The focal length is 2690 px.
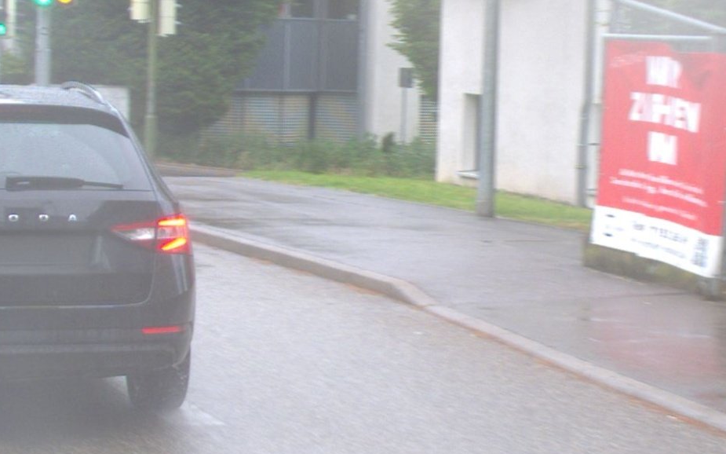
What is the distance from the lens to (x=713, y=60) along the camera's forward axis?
18.4 meters

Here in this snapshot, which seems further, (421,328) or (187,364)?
(421,328)

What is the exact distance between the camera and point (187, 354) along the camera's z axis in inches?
426

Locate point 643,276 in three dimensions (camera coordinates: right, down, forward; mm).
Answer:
(2020, 355, 19421)

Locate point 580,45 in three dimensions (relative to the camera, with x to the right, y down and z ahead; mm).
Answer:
(2780, -2304, 34387)

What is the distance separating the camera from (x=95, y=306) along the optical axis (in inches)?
419

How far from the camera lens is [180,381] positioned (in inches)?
424

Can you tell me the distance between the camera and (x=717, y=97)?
18473mm

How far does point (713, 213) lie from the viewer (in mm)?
18470

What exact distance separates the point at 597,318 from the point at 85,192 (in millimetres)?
6960

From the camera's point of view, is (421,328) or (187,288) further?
(421,328)

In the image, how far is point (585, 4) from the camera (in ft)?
112

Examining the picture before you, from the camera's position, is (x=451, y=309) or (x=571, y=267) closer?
(x=451, y=309)

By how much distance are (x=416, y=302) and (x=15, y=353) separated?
26.9 feet

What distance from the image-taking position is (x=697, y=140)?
61.6 feet

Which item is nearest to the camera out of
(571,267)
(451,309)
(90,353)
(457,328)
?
(90,353)

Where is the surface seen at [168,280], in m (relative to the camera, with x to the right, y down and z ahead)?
(-0.78, 0.21, 10.74)

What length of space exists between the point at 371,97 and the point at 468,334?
4738 centimetres

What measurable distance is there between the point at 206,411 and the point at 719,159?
325 inches

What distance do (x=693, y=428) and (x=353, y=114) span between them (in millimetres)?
51823

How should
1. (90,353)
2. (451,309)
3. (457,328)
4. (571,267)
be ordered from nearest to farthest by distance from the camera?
(90,353), (457,328), (451,309), (571,267)

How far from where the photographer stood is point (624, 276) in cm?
1973

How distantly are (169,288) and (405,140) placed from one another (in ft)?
172
